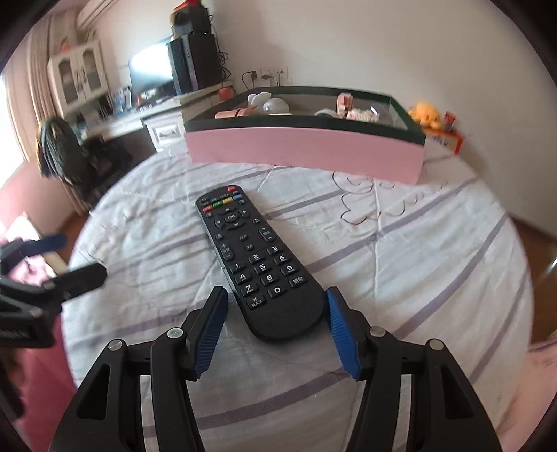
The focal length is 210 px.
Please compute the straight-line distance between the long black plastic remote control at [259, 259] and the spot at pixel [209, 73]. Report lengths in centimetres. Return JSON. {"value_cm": 133.4}
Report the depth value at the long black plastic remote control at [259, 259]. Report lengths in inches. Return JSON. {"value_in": 5.2}
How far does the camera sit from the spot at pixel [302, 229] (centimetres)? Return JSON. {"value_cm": 16.1}
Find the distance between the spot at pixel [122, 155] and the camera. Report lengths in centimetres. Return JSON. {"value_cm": 141.4}
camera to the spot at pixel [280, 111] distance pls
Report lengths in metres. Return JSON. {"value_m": 0.307}
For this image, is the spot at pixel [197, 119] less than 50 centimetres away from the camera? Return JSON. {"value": true}
